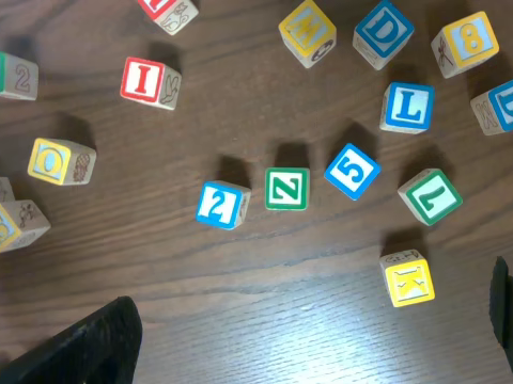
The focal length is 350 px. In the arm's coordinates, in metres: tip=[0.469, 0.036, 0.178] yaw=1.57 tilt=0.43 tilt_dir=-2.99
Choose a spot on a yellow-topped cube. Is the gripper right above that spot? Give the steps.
Yellow-topped cube: pixel (405, 265)
Where the gripper would land: (322, 231)
Gap right in the picture ≈ 0.060 m
Gap up in the picture ≈ -0.019 m
Picture right, in the arm's axes = (cos(yaw), sin(yaw)) = (cos(1.57), sin(1.57)) = (0.001, 1.000)
Picture up, in the arm's axes = (-sin(yaw), cos(yaw)) = (-1.000, 0.001)
Move = gap right × picture right + gap up × picture up = 0.060 × (0.001, 1.000) + (-0.019) × (-1.000, 0.001) = (0.019, 0.060) m
Goal = tip + move = (0.469, 0.036) + (0.019, 0.060) = (0.488, 0.096) m
Length of the move = √(0.019² + 0.060²) = 0.063 m
Lined up (within 0.02 m)? 0.063 ≥ 0.02, so no
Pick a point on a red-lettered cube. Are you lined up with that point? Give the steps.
Red-lettered cube: pixel (151, 83)
Where the gripper would land: (322, 231)
Gap right in the picture ≈ -0.124 m
Gap up in the picture ≈ 0.111 m
Picture right, in the arm's axes = (cos(yaw), sin(yaw)) = (cos(1.57), sin(1.57)) = (0.001, 1.000)
Picture up, in the arm's axes = (-sin(yaw), cos(yaw)) = (-1.000, 0.001)
Move = gap right × picture right + gap up × picture up = -0.124 × (0.001, 1.000) + 0.111 × (-1.000, 0.001) = (-0.111, -0.124) m
Goal = tip + move = (0.469, 0.036) + (-0.111, -0.124) = (0.358, -0.088) m
Length of the move = √((-0.111)² + (-0.124)²) = 0.166 m
Lined up (within 0.02 m)? 0.166 ≥ 0.02, so no
